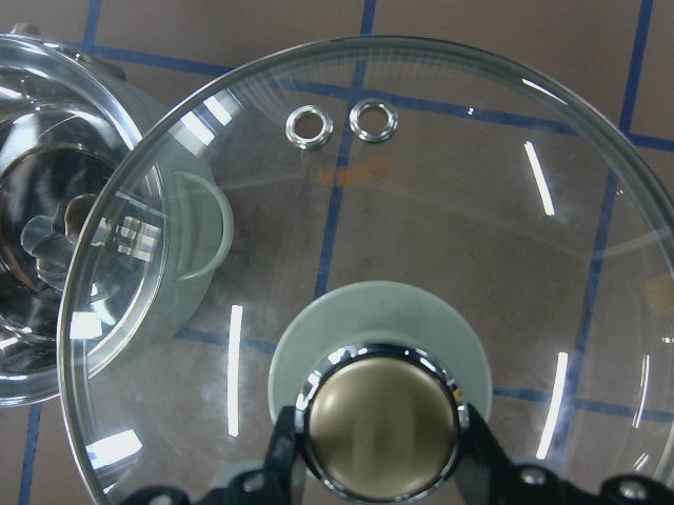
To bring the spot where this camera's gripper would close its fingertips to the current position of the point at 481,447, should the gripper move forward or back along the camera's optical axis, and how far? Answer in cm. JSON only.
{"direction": "back", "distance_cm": 3.2}

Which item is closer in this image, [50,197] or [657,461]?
[657,461]

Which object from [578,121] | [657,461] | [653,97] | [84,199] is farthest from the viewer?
[653,97]

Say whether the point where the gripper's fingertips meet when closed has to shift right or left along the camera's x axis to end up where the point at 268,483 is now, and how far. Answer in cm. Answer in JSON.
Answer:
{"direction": "left", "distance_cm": 2.8}

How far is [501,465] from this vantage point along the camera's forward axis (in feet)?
0.382

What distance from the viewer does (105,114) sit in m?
0.312

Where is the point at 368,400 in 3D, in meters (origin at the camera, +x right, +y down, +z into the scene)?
(0.006, 0.039, 0.124)

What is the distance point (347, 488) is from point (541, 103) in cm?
14.3

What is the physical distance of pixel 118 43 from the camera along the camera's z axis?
43.2cm

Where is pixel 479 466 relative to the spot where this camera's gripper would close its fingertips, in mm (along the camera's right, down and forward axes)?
(25, -3, -33)

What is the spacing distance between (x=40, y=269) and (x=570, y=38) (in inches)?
19.33

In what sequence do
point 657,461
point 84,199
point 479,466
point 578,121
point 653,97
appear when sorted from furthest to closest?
1. point 653,97
2. point 84,199
3. point 657,461
4. point 578,121
5. point 479,466

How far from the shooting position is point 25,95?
34.9 cm

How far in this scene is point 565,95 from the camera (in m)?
0.171

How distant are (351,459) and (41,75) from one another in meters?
0.327

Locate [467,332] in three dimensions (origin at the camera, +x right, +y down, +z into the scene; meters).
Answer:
(0.036, 0.025, 0.143)

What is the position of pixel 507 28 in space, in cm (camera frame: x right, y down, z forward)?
(14.2, -19.1, 42.1)

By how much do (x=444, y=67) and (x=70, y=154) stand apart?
34.0cm

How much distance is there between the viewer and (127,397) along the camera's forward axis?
0.202 m

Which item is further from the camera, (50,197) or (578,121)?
(50,197)

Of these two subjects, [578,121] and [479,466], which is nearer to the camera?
[479,466]

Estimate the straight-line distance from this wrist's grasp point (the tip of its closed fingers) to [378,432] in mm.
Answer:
39

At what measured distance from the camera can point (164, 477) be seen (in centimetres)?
20.4

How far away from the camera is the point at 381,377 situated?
0.124m

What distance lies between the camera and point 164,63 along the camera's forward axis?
43.2 cm

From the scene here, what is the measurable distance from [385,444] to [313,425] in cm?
1.9

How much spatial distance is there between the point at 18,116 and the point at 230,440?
0.314m
